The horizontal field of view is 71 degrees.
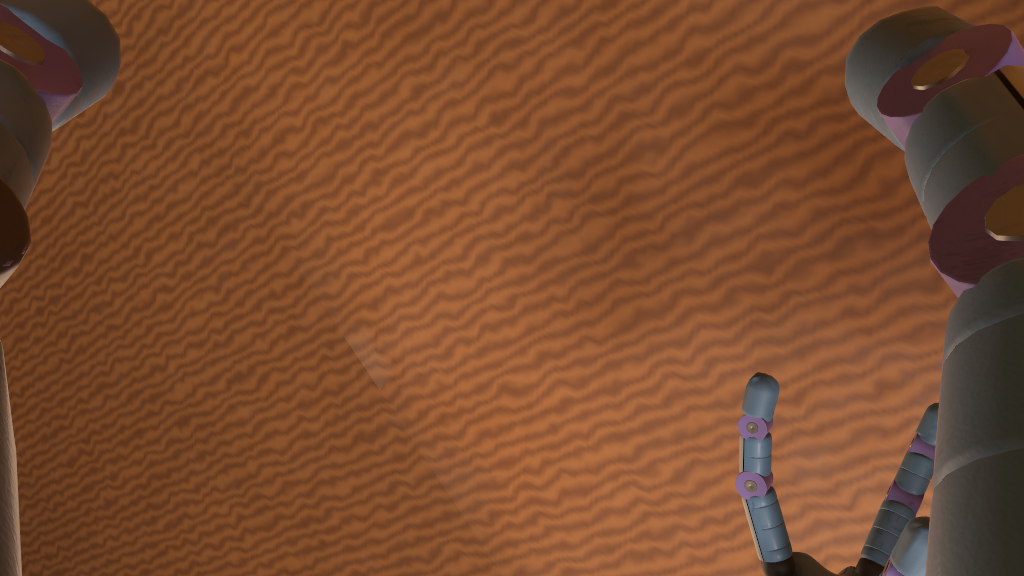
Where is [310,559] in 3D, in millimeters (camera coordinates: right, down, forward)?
(-449, 604, 1610)

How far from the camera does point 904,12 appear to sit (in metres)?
0.131

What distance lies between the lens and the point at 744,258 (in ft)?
3.615

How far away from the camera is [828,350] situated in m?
1.071

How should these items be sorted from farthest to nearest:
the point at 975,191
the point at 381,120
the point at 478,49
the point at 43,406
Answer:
the point at 43,406 → the point at 381,120 → the point at 478,49 → the point at 975,191

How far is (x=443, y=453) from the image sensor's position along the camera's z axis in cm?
140.5

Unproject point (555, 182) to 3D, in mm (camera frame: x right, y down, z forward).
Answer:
(73, -177, 1214)

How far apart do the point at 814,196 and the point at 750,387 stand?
647 millimetres

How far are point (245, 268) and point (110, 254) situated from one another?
0.434 m

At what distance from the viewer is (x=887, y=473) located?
1064 millimetres

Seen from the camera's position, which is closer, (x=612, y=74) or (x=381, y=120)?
(x=612, y=74)

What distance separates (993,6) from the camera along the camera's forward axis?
919mm

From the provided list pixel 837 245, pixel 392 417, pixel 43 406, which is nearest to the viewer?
pixel 837 245

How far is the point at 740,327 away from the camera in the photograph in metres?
1.121

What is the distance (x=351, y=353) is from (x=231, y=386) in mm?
360

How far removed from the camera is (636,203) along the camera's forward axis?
1.160 meters

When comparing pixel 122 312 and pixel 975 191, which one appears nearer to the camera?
pixel 975 191

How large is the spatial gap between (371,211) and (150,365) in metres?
0.771

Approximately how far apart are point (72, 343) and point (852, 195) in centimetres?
183.2

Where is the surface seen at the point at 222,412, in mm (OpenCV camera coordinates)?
(-663, 285, 1656)

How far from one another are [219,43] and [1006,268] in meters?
1.629

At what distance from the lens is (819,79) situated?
101.8 cm

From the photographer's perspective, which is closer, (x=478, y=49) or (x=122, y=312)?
(x=478, y=49)
